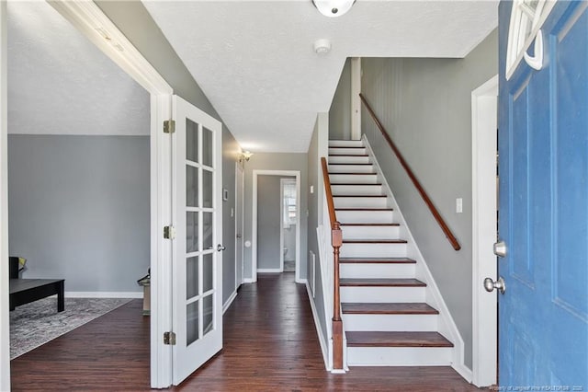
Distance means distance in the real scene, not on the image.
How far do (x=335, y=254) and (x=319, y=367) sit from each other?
0.86m

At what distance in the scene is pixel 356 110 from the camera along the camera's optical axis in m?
5.90

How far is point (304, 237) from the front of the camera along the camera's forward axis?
5.55m

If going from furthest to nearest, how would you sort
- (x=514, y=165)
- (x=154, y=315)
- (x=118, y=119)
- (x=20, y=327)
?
(x=118, y=119) > (x=20, y=327) > (x=154, y=315) > (x=514, y=165)

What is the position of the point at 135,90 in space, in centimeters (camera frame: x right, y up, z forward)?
(-161, 107, 316)

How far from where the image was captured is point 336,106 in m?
5.95

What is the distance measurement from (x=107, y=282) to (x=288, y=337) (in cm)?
287

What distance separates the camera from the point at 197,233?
2396 millimetres

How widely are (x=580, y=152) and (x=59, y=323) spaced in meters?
4.29

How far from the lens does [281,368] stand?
2.36m

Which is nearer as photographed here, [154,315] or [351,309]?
[154,315]

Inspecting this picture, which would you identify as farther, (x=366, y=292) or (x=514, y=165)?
(x=366, y=292)

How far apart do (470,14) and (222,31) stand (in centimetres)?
138

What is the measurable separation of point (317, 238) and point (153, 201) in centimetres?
181

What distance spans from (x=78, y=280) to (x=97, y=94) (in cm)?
263

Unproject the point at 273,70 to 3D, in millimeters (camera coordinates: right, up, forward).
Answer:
(-154, 936, 2326)

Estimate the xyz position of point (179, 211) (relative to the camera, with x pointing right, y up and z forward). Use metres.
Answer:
(-0.77, -0.10, 2.09)

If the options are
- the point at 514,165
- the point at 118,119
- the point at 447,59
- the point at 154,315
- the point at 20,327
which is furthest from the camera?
the point at 118,119

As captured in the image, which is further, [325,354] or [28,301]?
[28,301]

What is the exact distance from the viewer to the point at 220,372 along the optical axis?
2303mm

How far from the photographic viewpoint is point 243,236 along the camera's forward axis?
531cm

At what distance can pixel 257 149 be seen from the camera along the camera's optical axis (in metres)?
5.24

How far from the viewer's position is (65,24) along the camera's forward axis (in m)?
2.00
